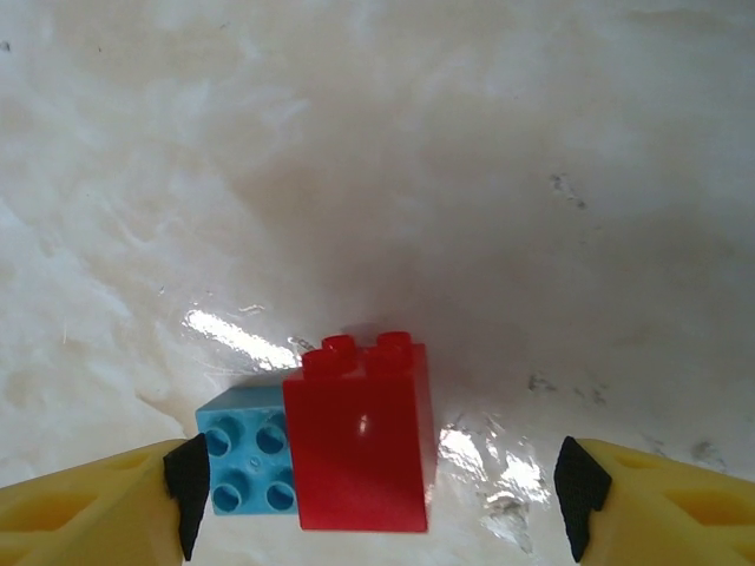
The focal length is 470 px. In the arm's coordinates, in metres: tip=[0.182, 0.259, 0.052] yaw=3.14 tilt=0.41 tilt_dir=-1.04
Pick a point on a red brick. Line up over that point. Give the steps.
Red brick: at (360, 438)
Going straight down, the gripper lands at: (392, 436)
Offset right in the image ≈ -0.008 m
Offset up in the image ≈ -0.001 m
Image right, in the arm's axes = (cos(yaw), sin(yaw)) = (cos(3.14), sin(3.14)) = (-1.000, 0.002)
Image up, in the arm's axes = (-sin(yaw), cos(yaw)) = (-0.002, -1.000)
Move = offset right * image right + offset up * image up = -0.008 * (-1.000, 0.002) + (-0.001) * (-0.002, -1.000) = (0.008, 0.001) m
Goal = tip + move = (0.182, 0.259) + (0.008, 0.001) = (0.190, 0.260) m
Distance to move = sqrt(0.008^2 + 0.001^2) = 0.008 m
Lined up already (within 0.02 m)? 0.008 < 0.02, so yes
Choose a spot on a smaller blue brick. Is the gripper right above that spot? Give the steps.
Smaller blue brick: at (242, 461)
Going straight down, the gripper lands at: (392, 436)
Offset right in the image ≈ -0.045 m
Offset up in the image ≈ -0.017 m
Image right, in the arm's axes = (cos(yaw), sin(yaw)) = (cos(3.14), sin(3.14)) = (-1.000, 0.002)
Image up, in the arm's axes = (-sin(yaw), cos(yaw)) = (-0.002, -1.000)
Move = offset right * image right + offset up * image up = -0.045 * (-1.000, 0.002) + (-0.017) * (-0.002, -1.000) = (0.045, 0.017) m
Goal = tip + move = (0.182, 0.259) + (0.045, 0.017) = (0.227, 0.276) m
Distance to move = sqrt(0.045^2 + 0.017^2) = 0.048 m
Lined up (within 0.02 m)? 0.048 >= 0.02, so no
